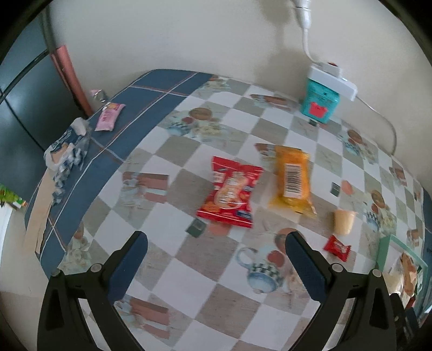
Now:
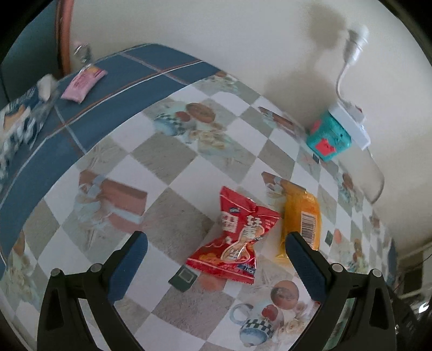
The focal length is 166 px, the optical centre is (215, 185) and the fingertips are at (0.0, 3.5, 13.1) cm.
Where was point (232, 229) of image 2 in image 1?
[219, 180]
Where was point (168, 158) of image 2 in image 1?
[180, 150]
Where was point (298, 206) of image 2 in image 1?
[283, 161]
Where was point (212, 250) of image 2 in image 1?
[209, 199]
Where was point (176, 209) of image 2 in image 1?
[189, 181]
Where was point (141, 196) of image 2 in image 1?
[164, 178]
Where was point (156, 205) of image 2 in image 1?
[175, 181]
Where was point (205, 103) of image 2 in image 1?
[203, 106]
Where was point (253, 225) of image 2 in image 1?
[237, 177]
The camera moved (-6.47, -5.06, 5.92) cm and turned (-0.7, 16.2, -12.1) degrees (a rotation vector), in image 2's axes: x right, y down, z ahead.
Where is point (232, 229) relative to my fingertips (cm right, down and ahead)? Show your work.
Match in image 1: (219, 180)
Lens distortion: small
Corrected for the turn = (219, 180) rotated by (0.7, -16.2, 12.1) degrees = (173, 174)
Disparity in x = 173 - 232 = -59 px
Pixels from centre = 173 - 215 = -42 px
Depth = (focal length * move right - pixels from centre * move ahead) / disparity = (166 * (-6.47) - (-42) * 5.92) / (-59) = (-1074.02 - (-248.64)) / (-59) = -825.38 / (-59) = 14.0 cm
Right of the camera = (x - centre x) * depth / focal length = (232 - 215) * 14.0 / 166 = 1.4 cm
Down from the camera = (y - centre y) * depth / focal length = (229 - 185) * 14.0 / 166 = 3.7 cm
From the fingertips = (right, down, depth) - fingertips = (1.4, 3.7, 14.0) - (0.0, 3.5, 13.1) = (1.4, 0.2, 0.9) cm
Is that point where the fingertips would close? maybe
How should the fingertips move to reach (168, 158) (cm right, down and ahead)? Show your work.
Match in image 1: (180, 150)
Lens distortion: small
Corrected for the turn = (180, 150) rotated by (0.7, -16.2, 12.1) degrees = (136, 132)
Disparity in x = 136 - 168 = -32 px
Pixels from centre = 136 - 215 = -79 px
Depth = (focal length * move right - pixels from centre * move ahead) / disparity = (166 * (-6.47) - (-79) * 5.92) / (-32) = (-1074.02 - (-467.68)) / (-32) = -606.34 / (-32) = 18.9 cm
Right of the camera ~ -5.4 cm
Down from the camera ~ -3.2 cm
From the fingertips = (right, down, depth) - fingertips = (-5.4, -3.2, 18.9) - (0.0, 3.5, 13.1) = (-5.4, -6.7, 5.8) cm
Is that point where the fingertips would close? no
